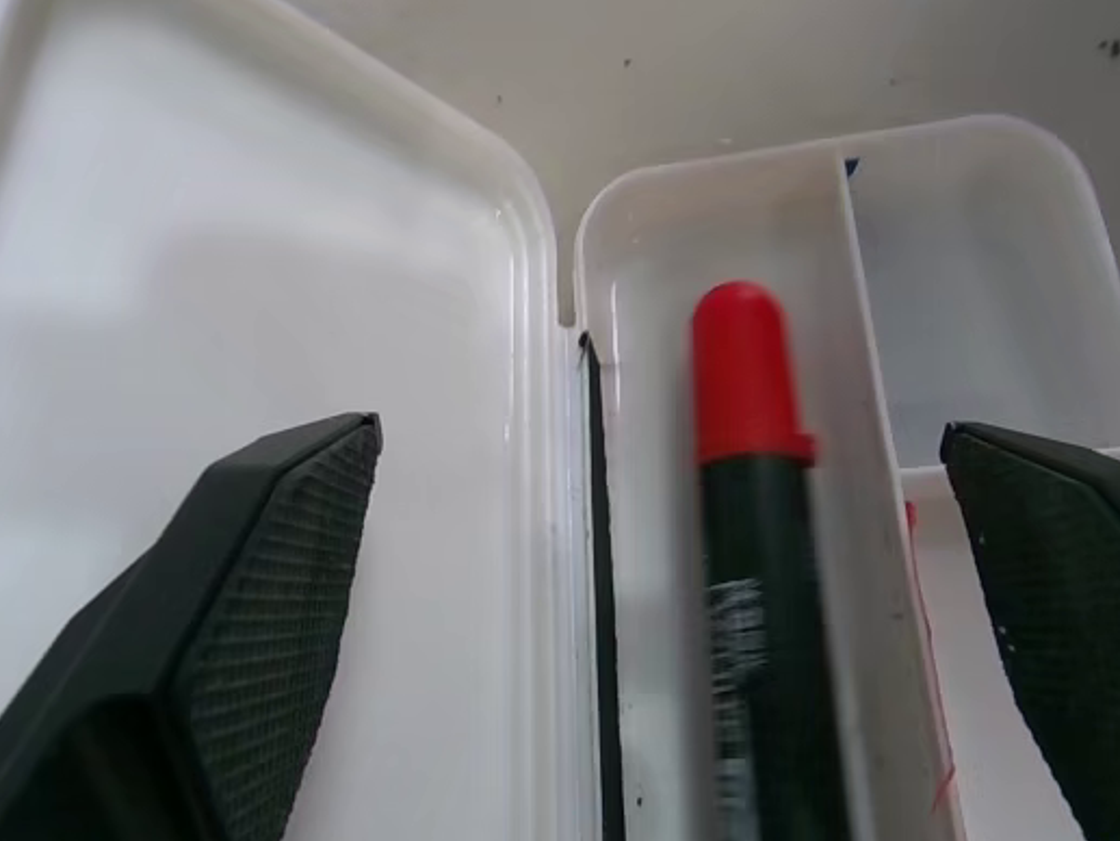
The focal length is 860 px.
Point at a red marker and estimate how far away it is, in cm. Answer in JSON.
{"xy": [776, 766], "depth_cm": 12.2}
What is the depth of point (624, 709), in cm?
14.0
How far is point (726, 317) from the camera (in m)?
0.151
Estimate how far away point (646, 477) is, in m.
0.153
